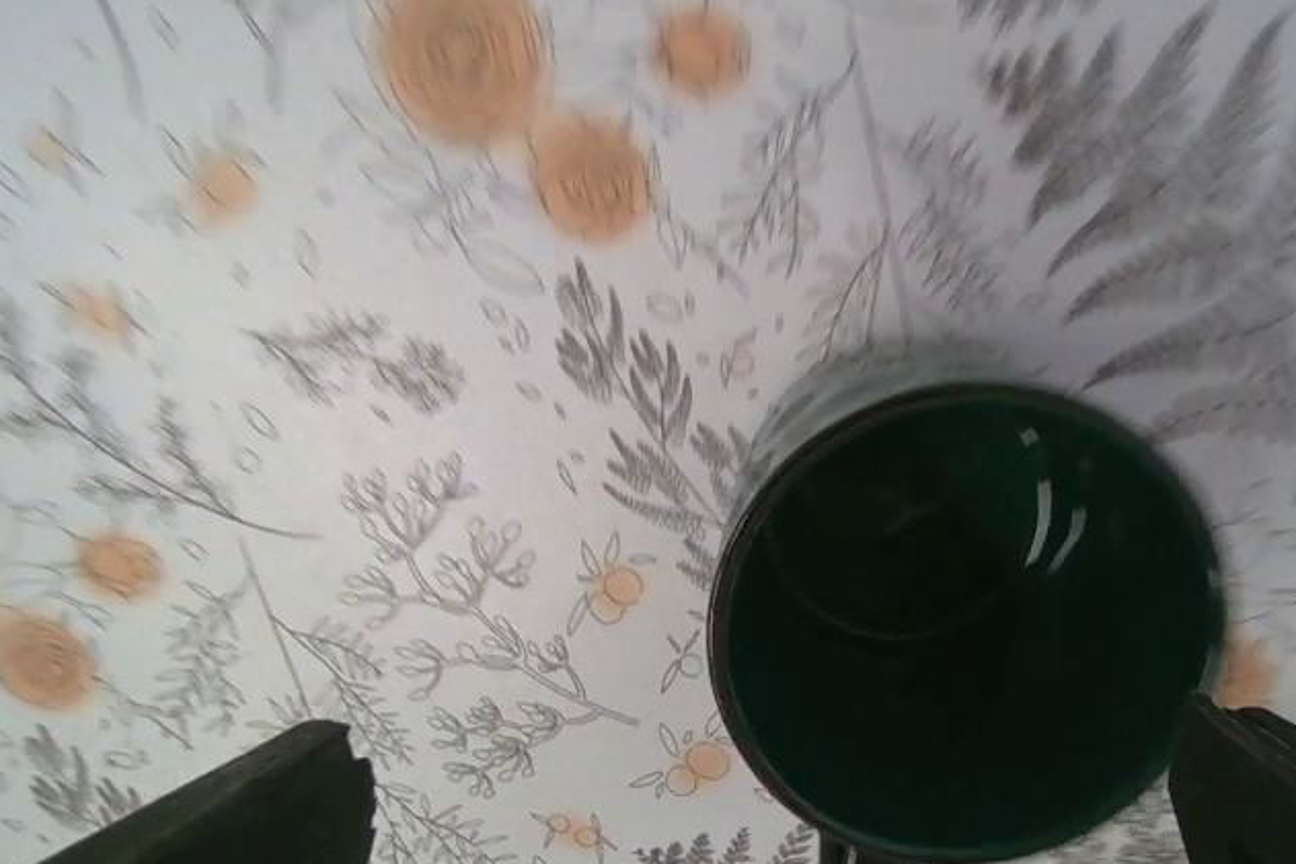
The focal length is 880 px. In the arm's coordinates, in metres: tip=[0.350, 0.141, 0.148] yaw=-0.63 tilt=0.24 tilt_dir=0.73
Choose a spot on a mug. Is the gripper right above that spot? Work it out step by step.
Mug: at (968, 616)
Where the gripper would land: (768, 478)
Gap right in the image ≈ 0.053 m
Gap up in the image ≈ -0.038 m
Image right, in the arm's axes = (cos(yaw), sin(yaw)) = (cos(-0.63), sin(-0.63)) = (0.808, -0.589)
Image up, in the arm's axes = (-sin(yaw), cos(yaw)) = (0.589, 0.808)
Move = gap right · image right + gap up · image up = 0.053 · (0.808, -0.589) + (-0.038) · (0.589, 0.808) = (0.020, -0.062) m
Goal = tip + move = (0.350, 0.141) + (0.020, -0.062) = (0.370, 0.079) m
Length of the move = √(0.020² + (-0.062)²) = 0.065 m
Lined up (within 0.02 m)? 0.065 ≥ 0.02, so no
